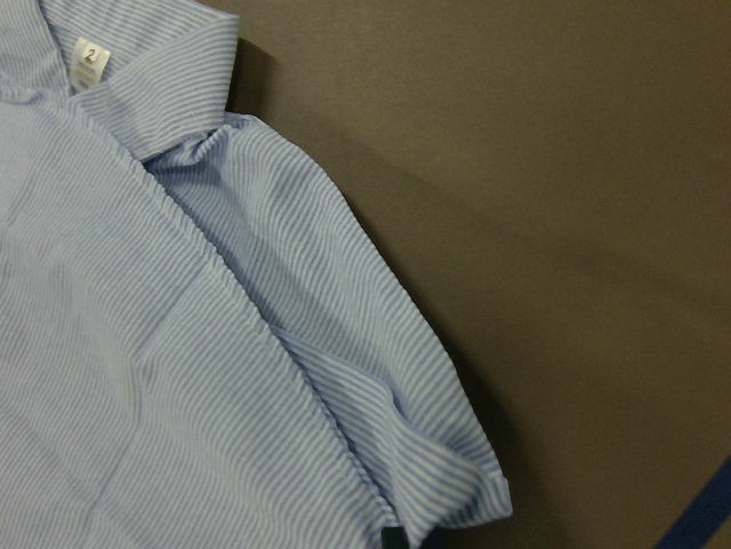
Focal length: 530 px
Q: i need the depth for the spot at <127, 418>
A: 227 millimetres.
Q: How far do you reckon the spot at <49, 498> is from the spot at <684, 69>?
A: 315 millimetres.
Q: Which is closer to where the photo was taken from, the spot at <684, 69> or the spot at <210, 206>?
A: The spot at <684, 69>.
Q: What distance separates the spot at <49, 498> from the camera?
A: 245 millimetres.
Q: Give me the depth of the spot at <679, 429>.
A: 169 millimetres.
